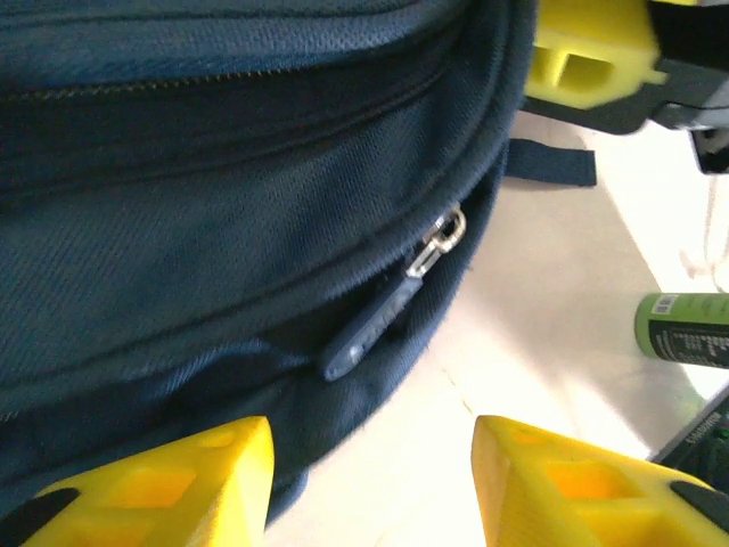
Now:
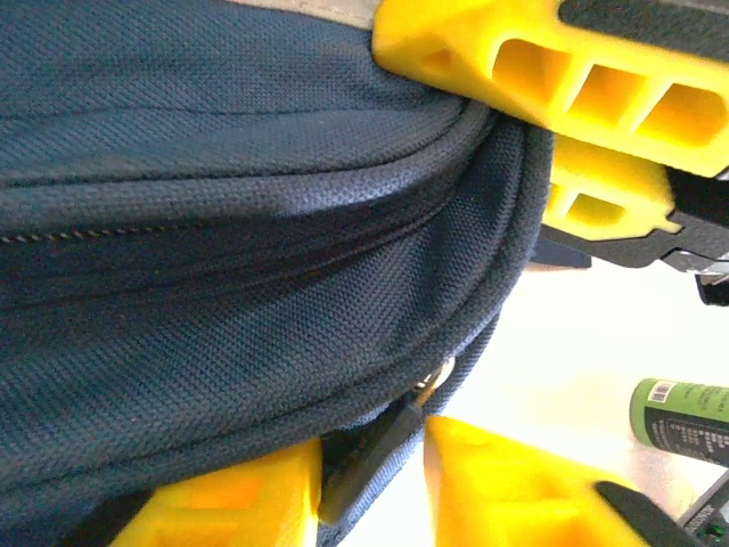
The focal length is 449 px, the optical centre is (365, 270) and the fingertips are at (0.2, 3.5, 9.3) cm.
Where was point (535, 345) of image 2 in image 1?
[534, 263]
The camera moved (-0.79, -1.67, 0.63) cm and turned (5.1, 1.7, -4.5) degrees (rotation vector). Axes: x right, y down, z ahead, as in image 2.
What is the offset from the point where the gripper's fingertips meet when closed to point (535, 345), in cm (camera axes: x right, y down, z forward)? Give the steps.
Match in image 1: (534, 263)
Lens distortion: small
Corrected for the turn = (534, 263) rotated by (-5.1, -1.7, 4.5) degrees = (518, 316)
Disparity in y = 316 - 345 = -29 px
Pixels from centre = 316 - 270 = 46 px
Depth = (focal length * move down - pixels from centre * move ahead) / disparity = (449 * (-1.67) - 46 * 0.63) / (-29) = (-749.83 - 28.98) / (-29) = -778.81 / (-29) = 26.9 cm
Right of the camera = (x - centre x) * depth / focal length = (535 - 365) * 26.9 / 449 = 10.2 cm
Down from the camera = (y - centre y) * depth / focal length = (345 - 270) * 26.9 / 449 = 4.5 cm
From the fingertips = (right, down, depth) - fingertips = (10.2, 4.5, 26.9) - (0.2, 3.5, 9.3) = (10.0, 1.0, 17.6) cm
Between the fingers? no
